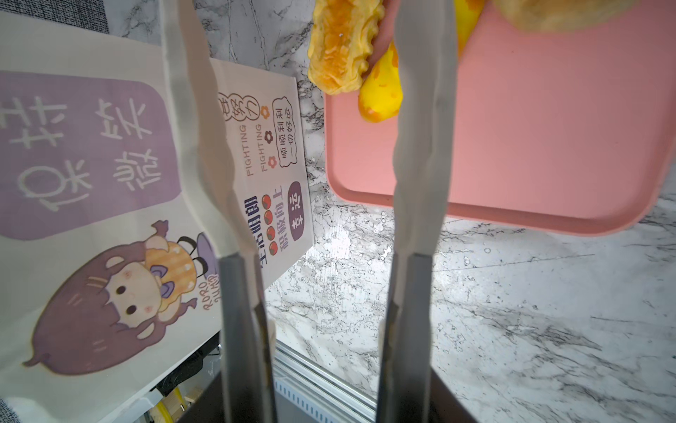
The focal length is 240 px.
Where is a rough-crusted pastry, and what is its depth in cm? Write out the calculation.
Location: (346, 19)
Edge pixels: (310, 41), (372, 49)
Span in the image = √((372 − 310)² + (49 − 41)²) = 63 px
Actual span ≈ 5.9 cm
Depth = focal length × actual span ÷ span in the image = 240 × 5.9 ÷ 63 = 22.5 cm
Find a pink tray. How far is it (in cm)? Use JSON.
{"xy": [567, 115], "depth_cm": 18.5}
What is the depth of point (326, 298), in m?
0.36
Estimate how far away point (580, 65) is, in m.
0.17
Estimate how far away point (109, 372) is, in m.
0.15
